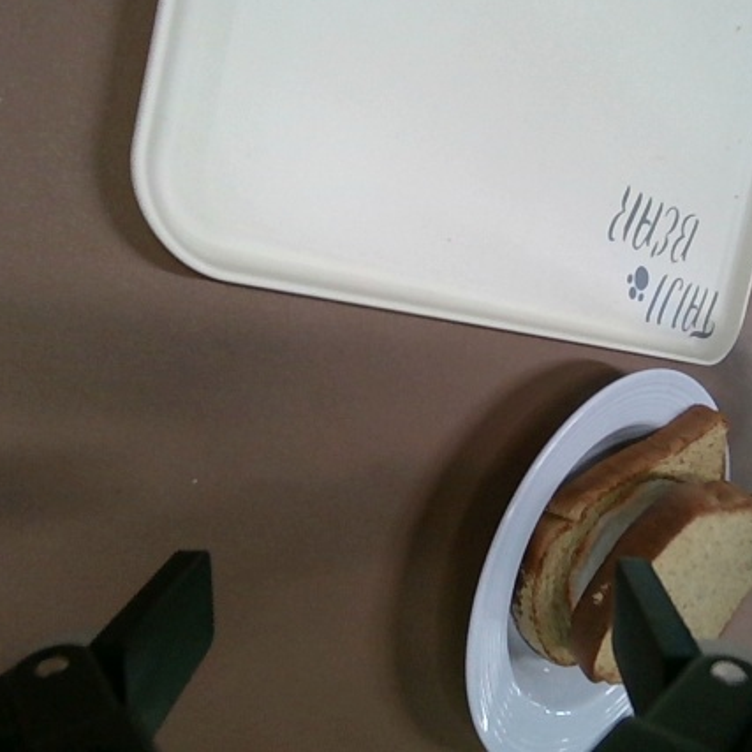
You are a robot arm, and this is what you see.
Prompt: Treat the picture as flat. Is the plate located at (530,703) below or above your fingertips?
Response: Below

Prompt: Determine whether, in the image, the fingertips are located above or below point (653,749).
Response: Above

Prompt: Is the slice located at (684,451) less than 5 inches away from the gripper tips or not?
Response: Nope

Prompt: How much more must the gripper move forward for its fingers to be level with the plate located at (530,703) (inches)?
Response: 6.3 inches

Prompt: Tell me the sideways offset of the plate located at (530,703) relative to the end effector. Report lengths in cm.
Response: 4.7 centimetres to the right

